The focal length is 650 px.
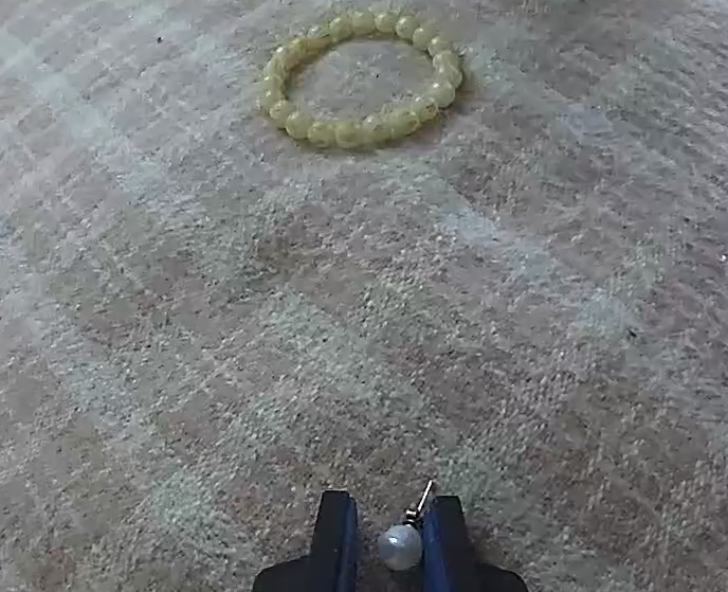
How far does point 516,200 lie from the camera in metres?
0.16

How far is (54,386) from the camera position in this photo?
14.6 cm

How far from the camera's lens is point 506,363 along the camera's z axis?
0.441ft

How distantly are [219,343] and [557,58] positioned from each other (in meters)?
0.13

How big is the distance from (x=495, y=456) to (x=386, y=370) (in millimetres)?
30

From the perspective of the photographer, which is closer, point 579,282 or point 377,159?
point 579,282

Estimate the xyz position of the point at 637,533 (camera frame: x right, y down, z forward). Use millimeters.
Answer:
(53, 45, 113)

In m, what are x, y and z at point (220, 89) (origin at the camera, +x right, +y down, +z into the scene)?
(-0.044, -0.064, 0.192)

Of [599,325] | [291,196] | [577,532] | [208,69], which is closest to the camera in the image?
[577,532]

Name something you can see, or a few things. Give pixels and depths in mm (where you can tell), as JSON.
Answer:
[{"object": "checked blanket", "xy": [61, 369], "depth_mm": 148}, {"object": "yellow bead bracelet", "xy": [363, 75]}, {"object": "small pearl earring", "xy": [396, 548], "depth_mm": 115}]

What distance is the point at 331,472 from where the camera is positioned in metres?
0.13

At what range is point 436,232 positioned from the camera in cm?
15.3

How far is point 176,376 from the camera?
143mm

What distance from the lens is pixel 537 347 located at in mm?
135

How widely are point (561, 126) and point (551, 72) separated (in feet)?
0.07

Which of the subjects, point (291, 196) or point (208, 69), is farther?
point (208, 69)

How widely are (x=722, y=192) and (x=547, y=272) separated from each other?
5.6 cm

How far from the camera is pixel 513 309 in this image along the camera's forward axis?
0.461 ft
